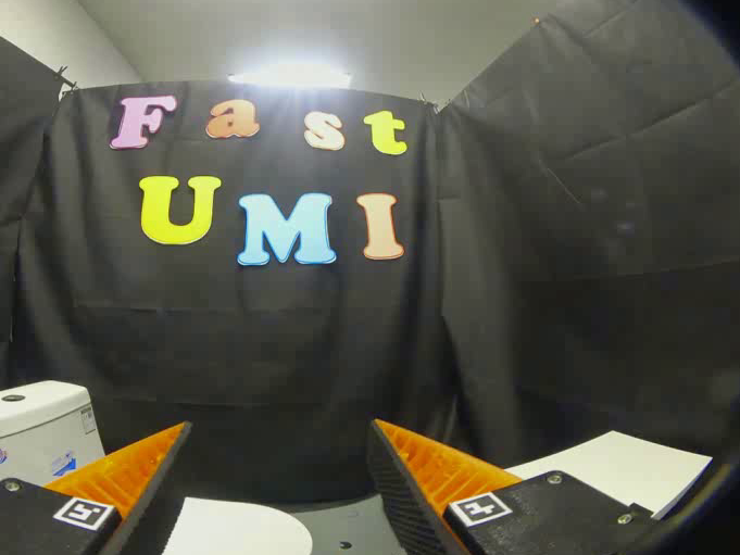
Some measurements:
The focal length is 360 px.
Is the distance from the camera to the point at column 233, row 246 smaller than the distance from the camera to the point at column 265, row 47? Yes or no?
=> yes
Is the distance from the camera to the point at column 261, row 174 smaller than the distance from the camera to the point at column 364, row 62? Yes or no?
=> yes
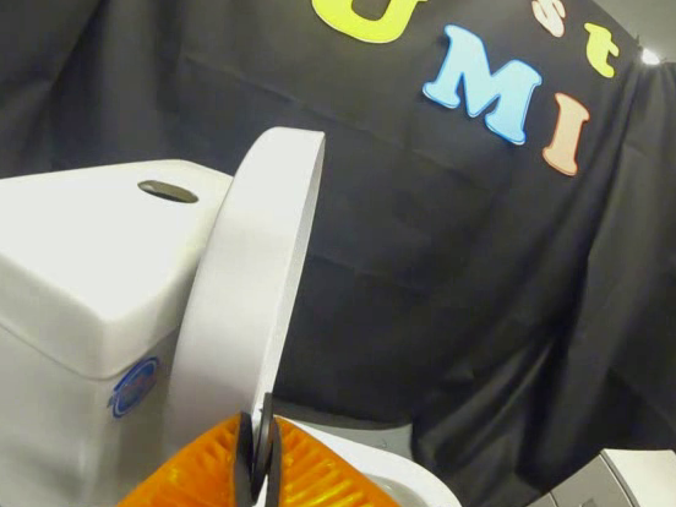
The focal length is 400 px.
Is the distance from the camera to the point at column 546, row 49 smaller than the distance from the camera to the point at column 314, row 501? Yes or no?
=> no
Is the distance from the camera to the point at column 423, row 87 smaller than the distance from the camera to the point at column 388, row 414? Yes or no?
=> yes
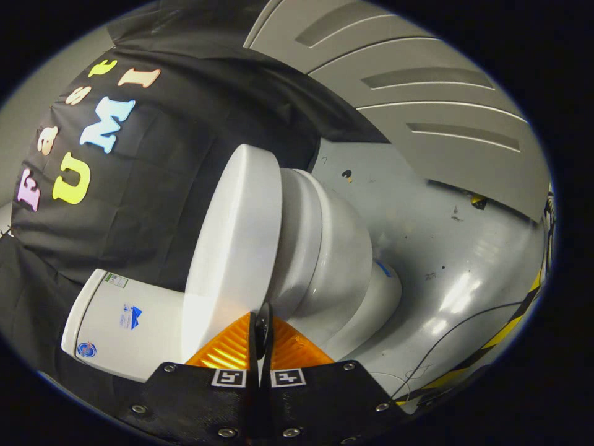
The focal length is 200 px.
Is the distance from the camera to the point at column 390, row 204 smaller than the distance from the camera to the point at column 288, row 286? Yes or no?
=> no
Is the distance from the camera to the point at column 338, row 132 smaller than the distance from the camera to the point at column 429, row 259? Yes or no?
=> no
